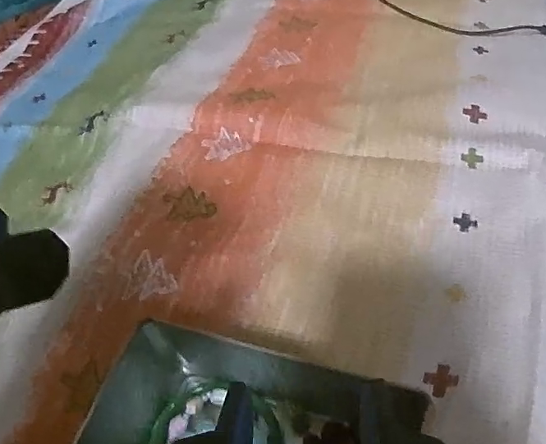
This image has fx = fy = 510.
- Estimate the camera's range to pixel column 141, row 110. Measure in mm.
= 445
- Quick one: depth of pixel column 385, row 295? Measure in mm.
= 289
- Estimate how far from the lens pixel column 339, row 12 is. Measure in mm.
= 514
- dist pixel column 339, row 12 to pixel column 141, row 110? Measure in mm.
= 237
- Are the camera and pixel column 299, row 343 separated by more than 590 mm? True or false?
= False
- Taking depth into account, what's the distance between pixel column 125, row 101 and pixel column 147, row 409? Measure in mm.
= 314
